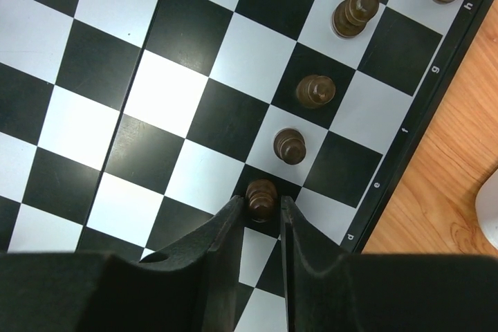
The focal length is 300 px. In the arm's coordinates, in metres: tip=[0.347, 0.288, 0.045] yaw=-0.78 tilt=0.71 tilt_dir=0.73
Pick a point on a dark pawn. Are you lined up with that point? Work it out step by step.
Dark pawn: at (261, 190)
Spot straight below the gripper: (262, 203)
Gap right in the picture ≈ -0.001 m
Gap up in the picture ≈ 0.008 m
Picture right, in the arm's axes = (cos(yaw), sin(yaw)) = (cos(-0.78), sin(-0.78)) = (0.711, -0.703)
Picture up, in the arm's axes = (-sin(yaw), cos(yaw)) = (0.703, 0.711)
Move = gap right × picture right + gap up × picture up = -0.001 × (0.711, -0.703) + 0.008 × (0.703, 0.711) = (0.005, 0.006) m
Goal = tip + move = (0.347, 0.288) + (0.005, 0.006) = (0.352, 0.294) m
Length of the move = √(0.005² + 0.006²) = 0.008 m
Lined up (within 0.02 m)? 0.008 < 0.02, so yes
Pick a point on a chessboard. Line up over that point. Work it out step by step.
Chessboard: at (141, 103)
Spot straight below the gripper: (262, 203)
Gap right in the picture ≈ -0.058 m
Gap up in the picture ≈ 0.048 m
Picture right, in the arm's axes = (cos(yaw), sin(yaw)) = (cos(-0.78), sin(-0.78)) = (0.711, -0.703)
Picture up, in the arm's axes = (-sin(yaw), cos(yaw)) = (0.703, 0.711)
Move = gap right × picture right + gap up × picture up = -0.058 × (0.711, -0.703) + 0.048 × (0.703, 0.711) = (-0.007, 0.075) m
Goal = tip + move = (0.347, 0.288) + (-0.007, 0.075) = (0.340, 0.363) m
Length of the move = √((-0.007)² + 0.075²) = 0.075 m
Already lined up (within 0.02 m)? 0.075 ≥ 0.02, so no
